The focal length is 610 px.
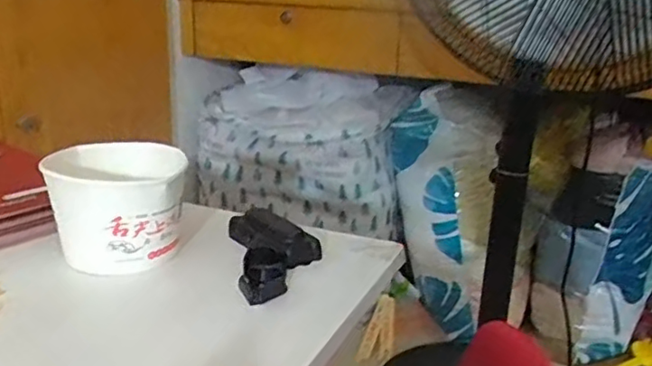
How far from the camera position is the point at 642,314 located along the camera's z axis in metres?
1.42

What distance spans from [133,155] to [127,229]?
11.1 cm

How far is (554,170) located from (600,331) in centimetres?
39.1

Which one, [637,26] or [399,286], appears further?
[399,286]

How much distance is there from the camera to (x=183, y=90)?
1.51 metres

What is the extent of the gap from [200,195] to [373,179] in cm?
44.1

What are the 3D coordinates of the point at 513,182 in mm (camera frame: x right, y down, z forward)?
(313, -2, 1020)

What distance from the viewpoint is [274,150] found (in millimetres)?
1410

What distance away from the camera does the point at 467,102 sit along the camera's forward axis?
1302mm

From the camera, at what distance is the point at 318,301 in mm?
516

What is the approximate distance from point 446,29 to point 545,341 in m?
0.86

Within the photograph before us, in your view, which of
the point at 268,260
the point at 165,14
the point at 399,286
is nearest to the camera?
the point at 268,260

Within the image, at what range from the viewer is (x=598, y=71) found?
2.676 ft

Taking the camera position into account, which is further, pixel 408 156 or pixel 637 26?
pixel 408 156

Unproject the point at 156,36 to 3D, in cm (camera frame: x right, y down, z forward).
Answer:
(-39.5, -34.1, 142.4)

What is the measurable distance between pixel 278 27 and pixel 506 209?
657mm

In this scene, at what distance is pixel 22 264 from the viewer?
551mm

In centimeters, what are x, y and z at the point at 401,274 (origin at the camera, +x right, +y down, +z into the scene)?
(19.0, 23.0, 153.9)

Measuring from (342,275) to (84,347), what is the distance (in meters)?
0.22

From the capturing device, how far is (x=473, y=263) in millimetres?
1365

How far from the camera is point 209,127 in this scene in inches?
58.74

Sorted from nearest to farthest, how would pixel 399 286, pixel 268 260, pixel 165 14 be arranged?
pixel 268 260 → pixel 165 14 → pixel 399 286

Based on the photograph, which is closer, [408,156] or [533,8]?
[533,8]
